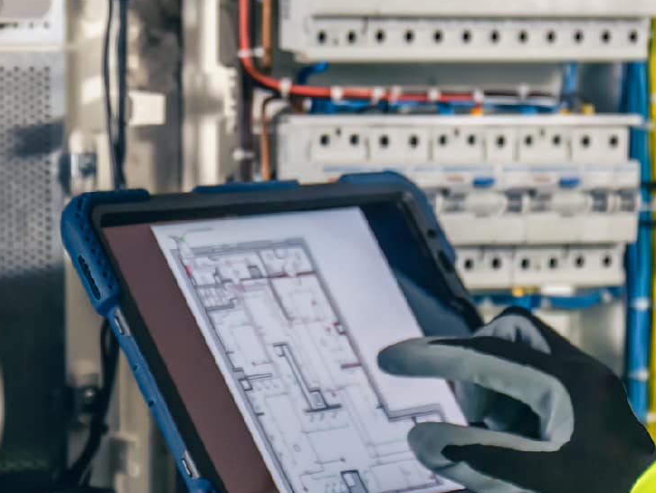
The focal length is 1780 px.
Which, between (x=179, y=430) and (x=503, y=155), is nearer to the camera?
(x=179, y=430)

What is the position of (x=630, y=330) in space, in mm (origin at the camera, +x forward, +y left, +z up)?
(2606, -439, -121)

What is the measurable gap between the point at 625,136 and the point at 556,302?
260mm

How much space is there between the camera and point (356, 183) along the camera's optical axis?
2.00 metres

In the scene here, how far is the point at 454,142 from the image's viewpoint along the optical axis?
2.43 metres

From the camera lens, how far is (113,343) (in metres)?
2.38

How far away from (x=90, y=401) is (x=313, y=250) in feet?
1.89

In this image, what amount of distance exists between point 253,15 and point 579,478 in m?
1.02

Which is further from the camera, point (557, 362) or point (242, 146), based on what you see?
point (242, 146)

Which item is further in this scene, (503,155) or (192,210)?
(503,155)

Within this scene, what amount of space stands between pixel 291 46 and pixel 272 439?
0.78 meters

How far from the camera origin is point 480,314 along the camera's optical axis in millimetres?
1994

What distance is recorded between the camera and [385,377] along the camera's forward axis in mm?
1863

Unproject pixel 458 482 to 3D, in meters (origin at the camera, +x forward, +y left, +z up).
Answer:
(1.69, -0.12, -0.22)

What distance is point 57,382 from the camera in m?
2.38

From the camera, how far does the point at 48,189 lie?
2.36 meters

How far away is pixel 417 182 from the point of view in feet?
7.93

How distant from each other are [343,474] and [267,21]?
0.85 metres

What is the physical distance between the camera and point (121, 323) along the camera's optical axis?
1704mm

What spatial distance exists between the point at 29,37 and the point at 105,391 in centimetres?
48

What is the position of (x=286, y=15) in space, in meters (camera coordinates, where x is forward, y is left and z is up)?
(2.37, 0.06, 0.31)
